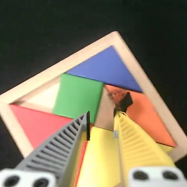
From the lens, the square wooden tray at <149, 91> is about 6.0 inches away.
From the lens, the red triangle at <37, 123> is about 5.7 inches away.
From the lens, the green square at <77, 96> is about 5.8 inches away.
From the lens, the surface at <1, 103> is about 5.9 inches away.
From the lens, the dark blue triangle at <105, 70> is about 6.1 inches away.
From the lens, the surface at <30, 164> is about 3.2 inches away.
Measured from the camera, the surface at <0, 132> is 5.9 inches away.
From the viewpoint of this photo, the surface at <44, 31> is 6.4 inches away.
